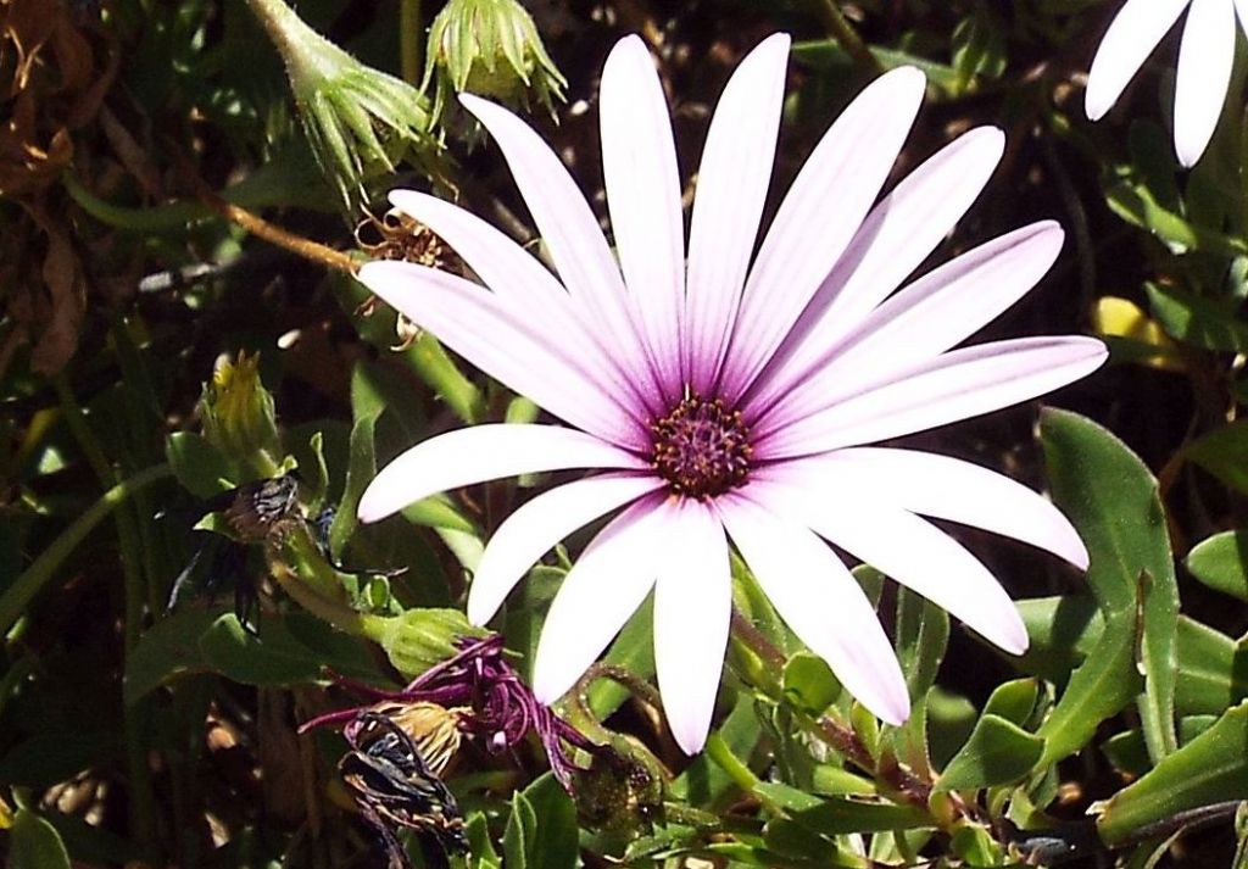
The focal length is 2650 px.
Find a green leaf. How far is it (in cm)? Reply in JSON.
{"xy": [1114, 584], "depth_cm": 25.0}
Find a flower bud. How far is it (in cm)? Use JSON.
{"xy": [241, 417], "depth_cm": 24.0}
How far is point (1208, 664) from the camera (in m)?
0.26
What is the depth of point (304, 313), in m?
0.31
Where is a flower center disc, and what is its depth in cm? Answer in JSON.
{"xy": [702, 447], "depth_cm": 23.2}
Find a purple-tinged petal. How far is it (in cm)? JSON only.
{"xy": [730, 204], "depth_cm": 22.5}
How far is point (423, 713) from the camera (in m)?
0.23
